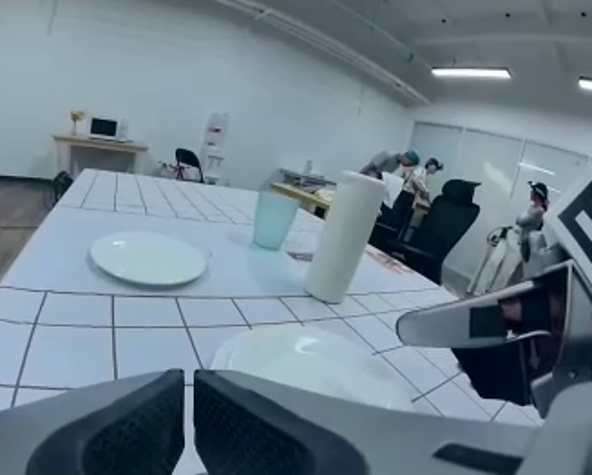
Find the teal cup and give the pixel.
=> (272, 216)
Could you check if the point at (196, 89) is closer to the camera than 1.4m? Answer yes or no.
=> no
